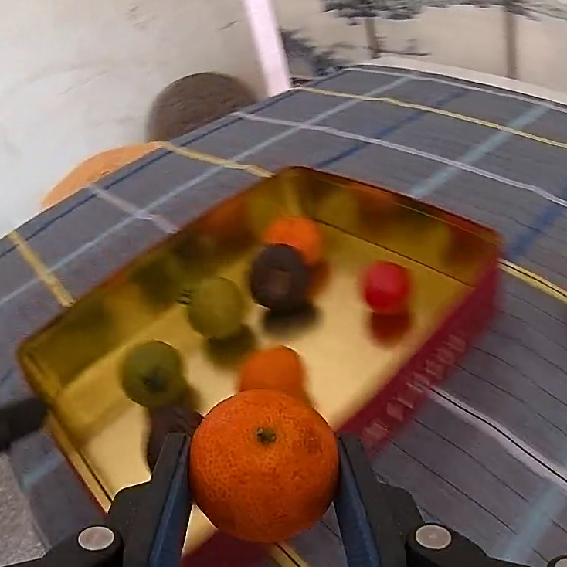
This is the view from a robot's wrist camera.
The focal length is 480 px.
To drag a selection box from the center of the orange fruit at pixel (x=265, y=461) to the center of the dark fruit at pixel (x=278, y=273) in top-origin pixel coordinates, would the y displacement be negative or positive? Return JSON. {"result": "negative"}
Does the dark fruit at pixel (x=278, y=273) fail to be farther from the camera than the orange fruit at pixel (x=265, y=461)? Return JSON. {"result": "no"}
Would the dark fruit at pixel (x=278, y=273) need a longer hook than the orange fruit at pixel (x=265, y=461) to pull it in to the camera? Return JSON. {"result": "yes"}
